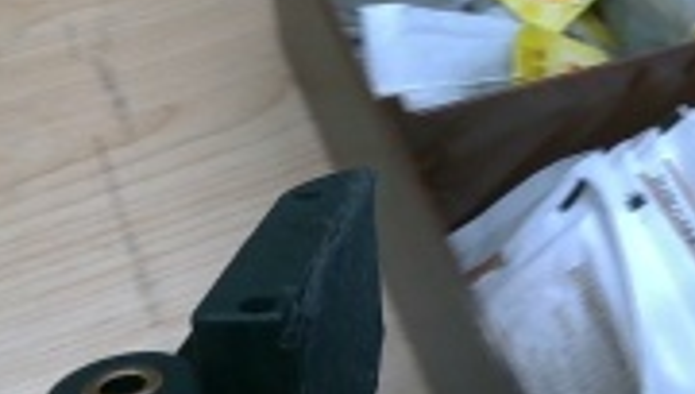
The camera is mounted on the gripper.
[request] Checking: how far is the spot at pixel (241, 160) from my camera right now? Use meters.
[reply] 0.232
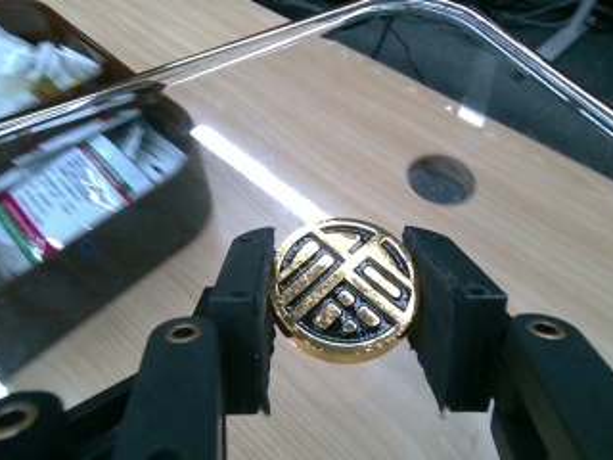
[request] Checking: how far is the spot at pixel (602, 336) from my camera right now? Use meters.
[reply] 0.243
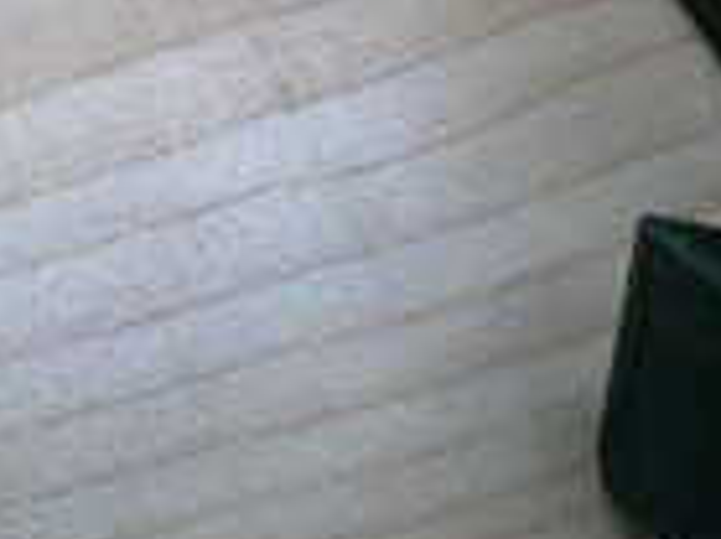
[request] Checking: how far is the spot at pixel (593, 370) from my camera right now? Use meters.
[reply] 0.113
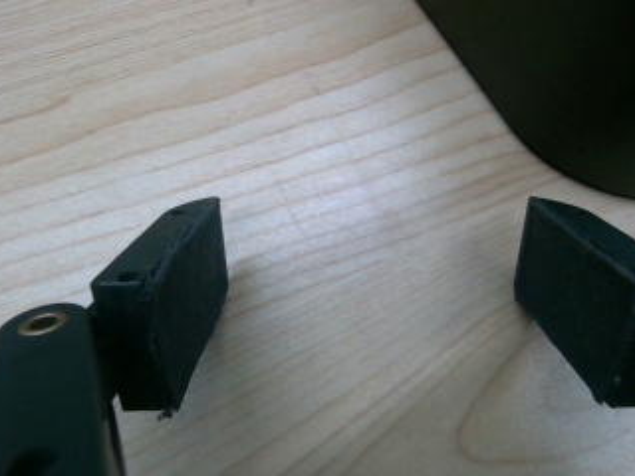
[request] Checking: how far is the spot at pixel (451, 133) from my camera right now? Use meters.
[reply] 0.121
